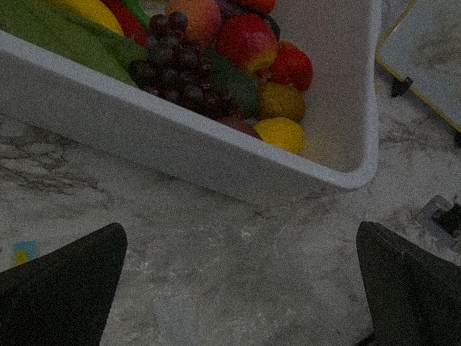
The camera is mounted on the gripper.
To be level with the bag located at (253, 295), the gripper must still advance 0.093 m.
